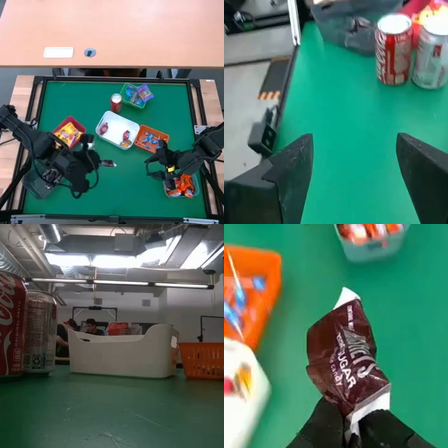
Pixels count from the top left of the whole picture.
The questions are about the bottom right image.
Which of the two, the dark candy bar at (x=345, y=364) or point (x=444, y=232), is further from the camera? Point (x=444, y=232).
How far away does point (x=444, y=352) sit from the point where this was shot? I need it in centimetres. 42.3 centimetres.
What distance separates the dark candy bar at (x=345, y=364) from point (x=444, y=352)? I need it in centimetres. 35.9 centimetres.
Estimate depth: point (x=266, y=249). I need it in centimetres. 53.9 centimetres.
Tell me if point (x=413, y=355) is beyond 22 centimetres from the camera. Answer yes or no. Yes.
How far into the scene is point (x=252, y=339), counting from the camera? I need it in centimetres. 43.3 centimetres.
